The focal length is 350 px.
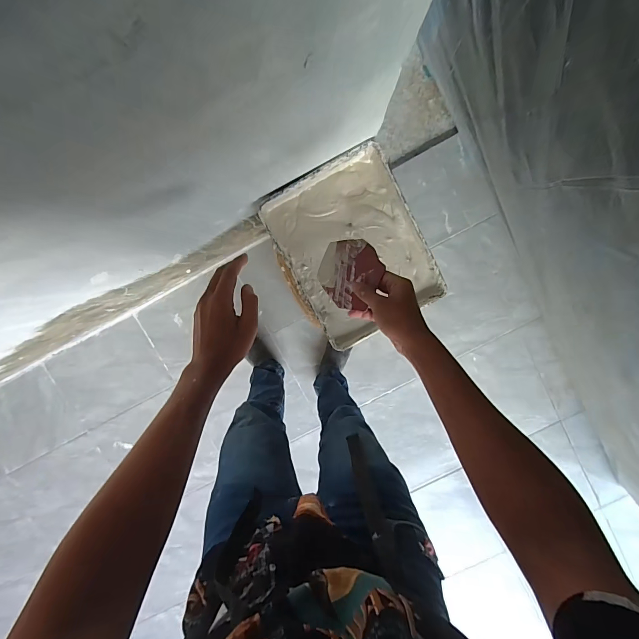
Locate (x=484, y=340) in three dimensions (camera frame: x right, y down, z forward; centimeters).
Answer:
(59.0, 7.6, 126.1)

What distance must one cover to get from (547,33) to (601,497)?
1.526 meters

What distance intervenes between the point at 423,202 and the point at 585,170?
2.377ft

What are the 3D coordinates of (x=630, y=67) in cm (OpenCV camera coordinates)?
(31.9, -25.9, 36.1)

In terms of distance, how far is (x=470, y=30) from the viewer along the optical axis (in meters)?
0.714

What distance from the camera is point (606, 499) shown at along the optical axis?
4.227 feet

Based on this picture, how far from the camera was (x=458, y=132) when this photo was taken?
3.746 feet

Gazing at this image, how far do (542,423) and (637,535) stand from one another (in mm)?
486

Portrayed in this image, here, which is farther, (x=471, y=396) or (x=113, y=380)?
(x=113, y=380)

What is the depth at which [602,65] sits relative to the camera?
392 millimetres

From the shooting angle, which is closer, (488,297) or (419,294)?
(419,294)

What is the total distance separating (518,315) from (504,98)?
2.596ft

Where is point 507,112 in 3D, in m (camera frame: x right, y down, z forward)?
(0.358, -0.394, 0.669)

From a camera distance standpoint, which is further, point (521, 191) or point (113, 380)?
point (113, 380)

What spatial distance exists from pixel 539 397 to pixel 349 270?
1.144 metres

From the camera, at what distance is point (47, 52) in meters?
0.200

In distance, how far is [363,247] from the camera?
492mm

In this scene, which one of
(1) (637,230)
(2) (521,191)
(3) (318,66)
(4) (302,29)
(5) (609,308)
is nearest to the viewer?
(4) (302,29)

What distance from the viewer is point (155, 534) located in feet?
1.036

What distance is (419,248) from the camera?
0.749 meters

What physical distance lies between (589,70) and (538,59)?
0.118 metres

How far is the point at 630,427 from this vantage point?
2.479 ft

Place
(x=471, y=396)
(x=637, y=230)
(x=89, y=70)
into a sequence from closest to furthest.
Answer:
(x=89, y=70) → (x=471, y=396) → (x=637, y=230)
